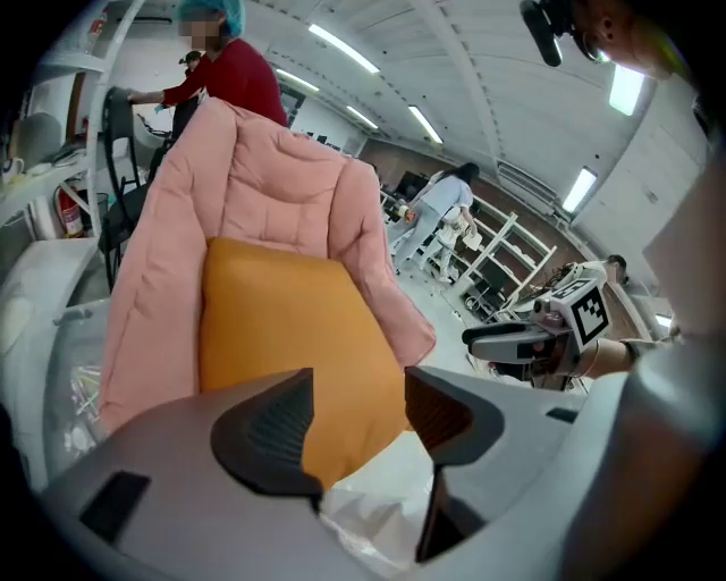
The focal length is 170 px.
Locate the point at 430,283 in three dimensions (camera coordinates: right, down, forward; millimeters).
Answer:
(1245, -79, 2943)

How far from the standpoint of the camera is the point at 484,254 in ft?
10.144

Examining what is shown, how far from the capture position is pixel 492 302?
112.57 inches

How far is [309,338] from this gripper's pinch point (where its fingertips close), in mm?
189

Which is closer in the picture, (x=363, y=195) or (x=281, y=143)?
(x=281, y=143)

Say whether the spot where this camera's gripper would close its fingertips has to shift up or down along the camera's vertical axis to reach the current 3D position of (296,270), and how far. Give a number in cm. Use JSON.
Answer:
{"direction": "up", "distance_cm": 9.1}

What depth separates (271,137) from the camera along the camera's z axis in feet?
1.220

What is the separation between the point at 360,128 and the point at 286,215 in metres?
6.839

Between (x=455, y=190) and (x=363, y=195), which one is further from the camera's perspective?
(x=455, y=190)

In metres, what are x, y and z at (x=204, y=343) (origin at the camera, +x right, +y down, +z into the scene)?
(-0.216, 0.077, 0.183)

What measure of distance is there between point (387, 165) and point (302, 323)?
6.366m

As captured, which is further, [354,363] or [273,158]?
[273,158]

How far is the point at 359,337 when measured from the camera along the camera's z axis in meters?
0.334

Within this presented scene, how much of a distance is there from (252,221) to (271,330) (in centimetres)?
36.4

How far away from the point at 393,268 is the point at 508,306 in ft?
11.350

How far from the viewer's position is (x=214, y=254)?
0.280 m

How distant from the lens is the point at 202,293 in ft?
0.782

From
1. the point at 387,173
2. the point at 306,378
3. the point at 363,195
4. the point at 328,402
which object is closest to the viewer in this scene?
the point at 306,378

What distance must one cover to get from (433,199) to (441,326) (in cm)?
157.3

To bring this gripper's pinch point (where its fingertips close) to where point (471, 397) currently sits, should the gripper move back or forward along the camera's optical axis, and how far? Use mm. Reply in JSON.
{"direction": "back", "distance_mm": 67}

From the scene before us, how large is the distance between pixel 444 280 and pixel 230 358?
371.6 cm

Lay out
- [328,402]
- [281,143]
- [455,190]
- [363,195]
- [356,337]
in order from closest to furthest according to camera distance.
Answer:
[328,402]
[356,337]
[281,143]
[363,195]
[455,190]

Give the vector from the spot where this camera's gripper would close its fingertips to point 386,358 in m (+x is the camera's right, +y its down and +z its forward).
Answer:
(0.044, 0.093, 0.228)

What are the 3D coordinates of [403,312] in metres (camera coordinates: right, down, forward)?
(0.109, 0.065, 0.433)

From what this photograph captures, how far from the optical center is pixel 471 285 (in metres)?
3.111

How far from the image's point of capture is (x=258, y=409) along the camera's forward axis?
50mm

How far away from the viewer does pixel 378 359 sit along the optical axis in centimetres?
32.4
